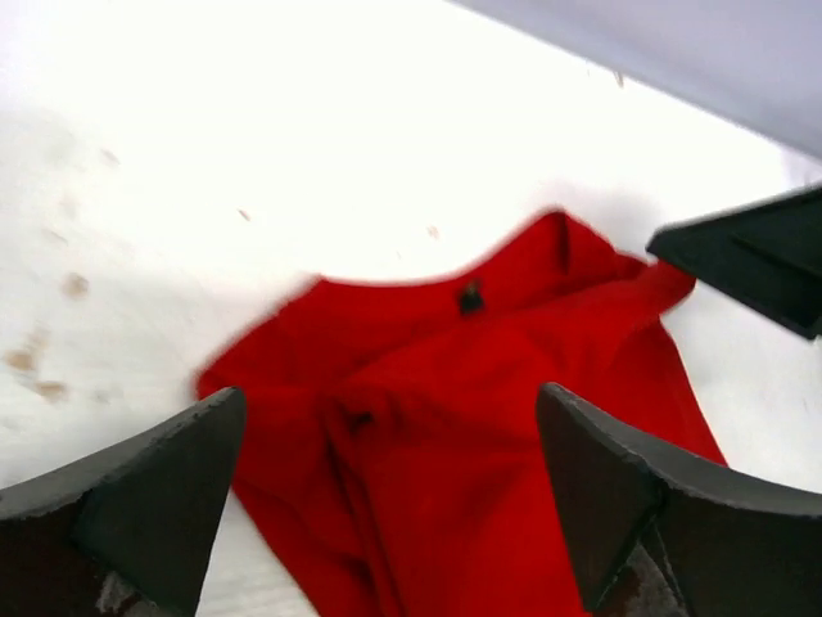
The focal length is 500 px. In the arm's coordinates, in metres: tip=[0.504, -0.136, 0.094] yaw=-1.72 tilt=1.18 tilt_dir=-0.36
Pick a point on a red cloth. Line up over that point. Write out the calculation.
Red cloth: at (514, 334)
Where the gripper would land: (328, 412)
Error right in the image ≈ 0.076 m
Error up in the image ≈ 0.037 m
Image right, in the arm's axes = (cos(yaw), sin(yaw)) = (cos(-1.72), sin(-1.72)) = (-0.149, -0.989)
Image up, in the arm's axes = (-sin(yaw), cos(yaw)) = (0.989, -0.149)
Move = error right × image right + error up × image up = 0.076 × (-0.149, -0.989) + 0.037 × (0.989, -0.149) = (0.025, -0.081) m
Target = tip + move = (0.504, -0.136) + (0.025, -0.081) = (0.529, -0.217) m
Distance to move = √(0.025² + (-0.081)²) = 0.085 m
Lined up before the move (within 0.02 m)? 0.085 ≥ 0.02, so no
